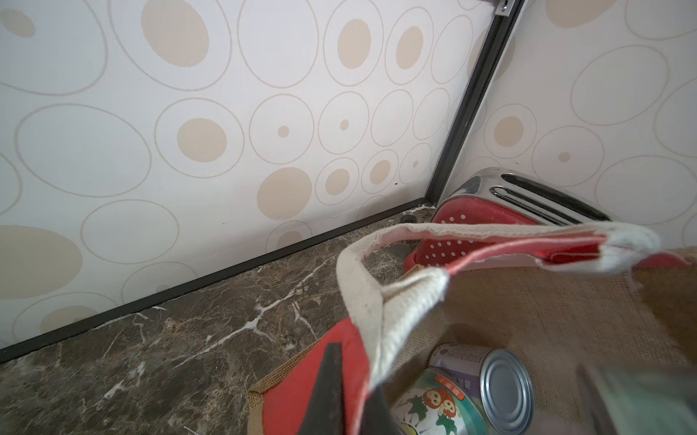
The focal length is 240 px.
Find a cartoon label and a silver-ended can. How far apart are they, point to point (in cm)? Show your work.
Cartoon label: at (429, 411), depth ~ 24.2 cm
Silver-ended can: at (487, 370), depth ~ 25.6 cm
Difference in the image plane ~ 7.3 cm
Depth difference = 25.6 - 24.2 = 1.4 cm
Distance = sqrt(difference in the image plane**2 + depth difference**2) = sqrt(7.3**2 + 1.4**2) = 7.4 cm
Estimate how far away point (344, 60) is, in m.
0.364
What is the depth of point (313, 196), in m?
0.486
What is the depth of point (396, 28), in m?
0.379
